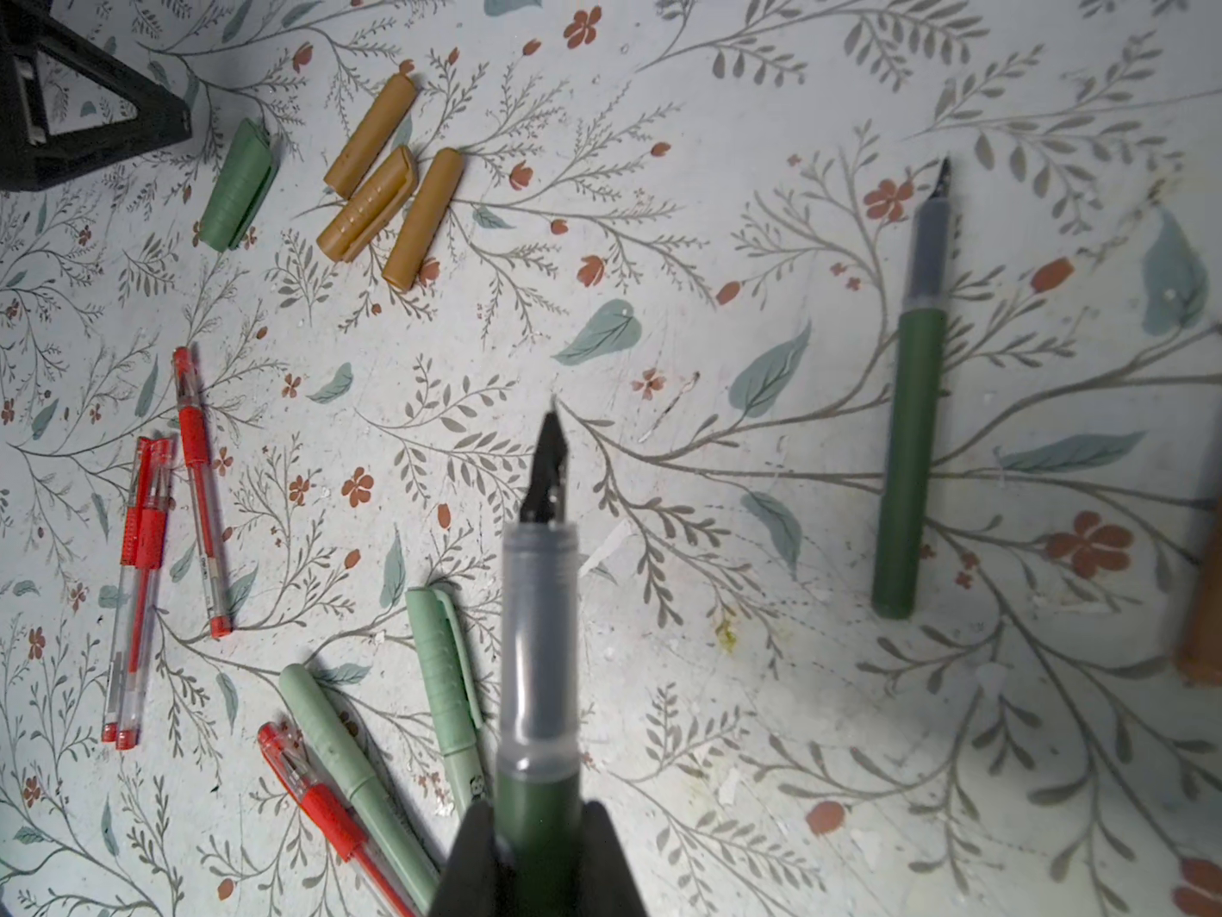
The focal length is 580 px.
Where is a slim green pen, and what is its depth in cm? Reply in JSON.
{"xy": [929, 239], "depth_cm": 16.6}
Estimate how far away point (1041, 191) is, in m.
0.16
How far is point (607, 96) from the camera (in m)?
0.23
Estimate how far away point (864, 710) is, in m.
0.16
